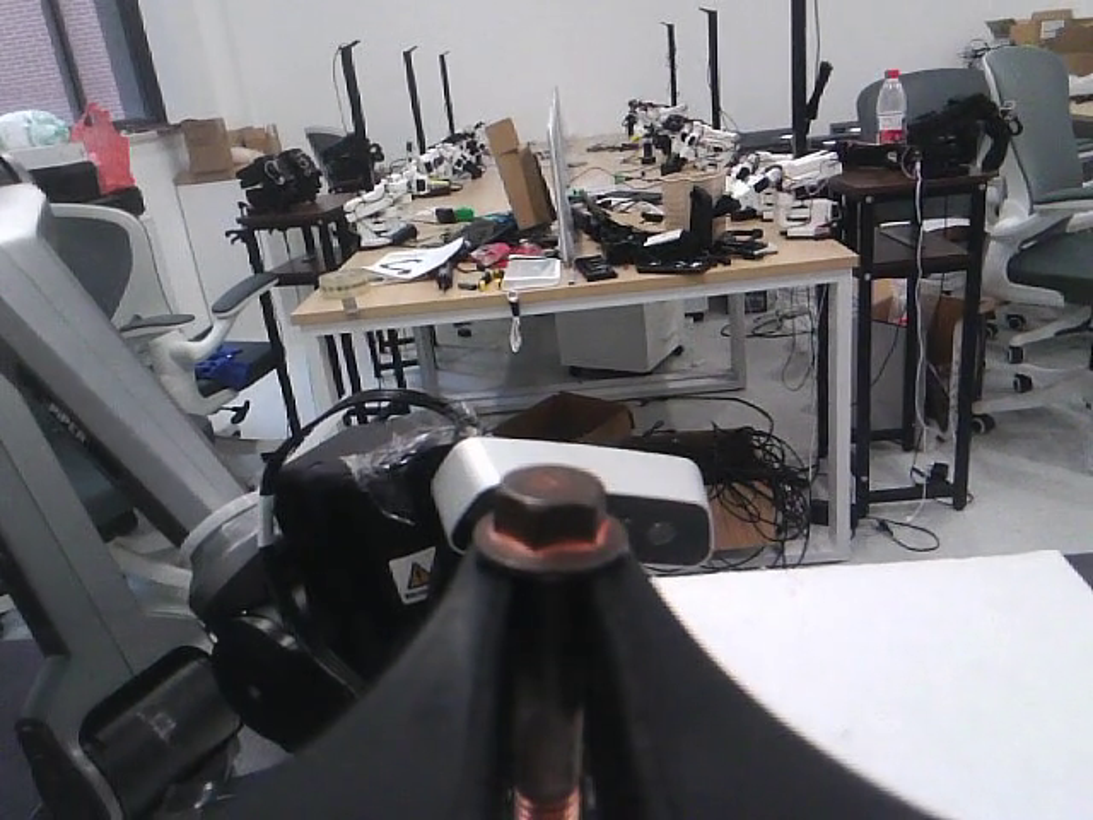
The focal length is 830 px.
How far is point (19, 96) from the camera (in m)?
3.489
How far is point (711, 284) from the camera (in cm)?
176.6
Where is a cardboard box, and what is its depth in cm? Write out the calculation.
Position in the image: (567, 417)
Endpoints: (517, 414), (631, 422)
Size in the image = √((631 - 517)² + (422 - 414)²) = 114 px
Real size ≈ 33.5 cm
Distance from the camera = focal length · real size / size in the image = 830 · 33.5 / 114 = 243.9 cm
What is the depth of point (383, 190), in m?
2.541
